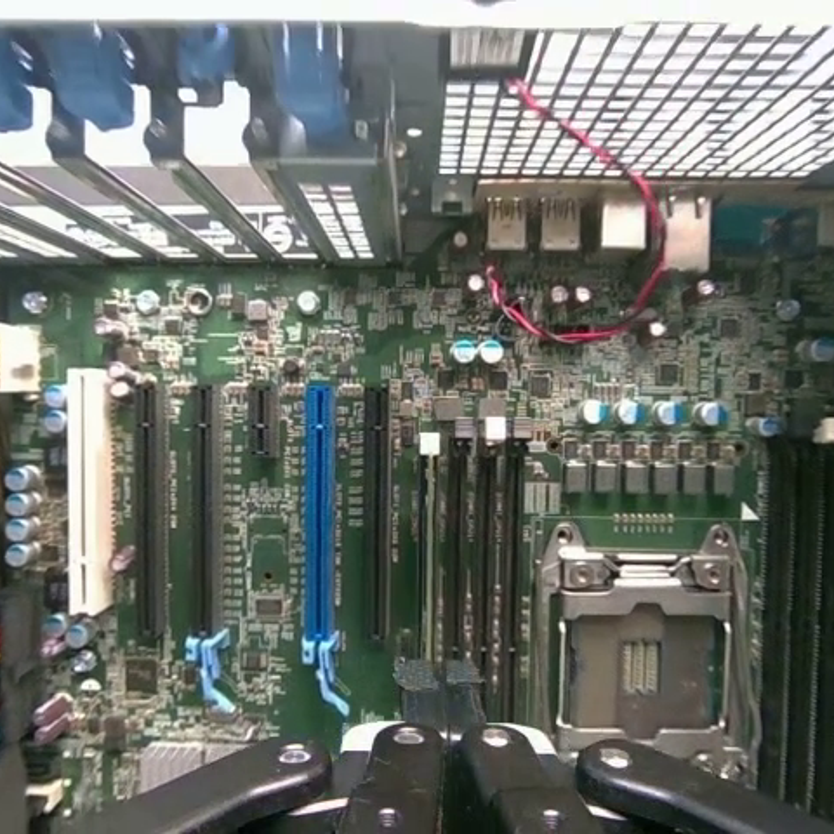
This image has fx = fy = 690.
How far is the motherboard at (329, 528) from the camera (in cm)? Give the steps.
Physical size ≈ 29.8 cm
Edge pixels: (8, 538), (826, 515)
Size in pixels = √((826 - 8)² + (538 - 515)²) = 818 px
Depth = focal length × physical size / size in pixels = 690 × 29.8 / 818 = 25.1 cm
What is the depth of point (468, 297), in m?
0.24
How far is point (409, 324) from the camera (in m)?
0.25
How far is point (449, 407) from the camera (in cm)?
24.7
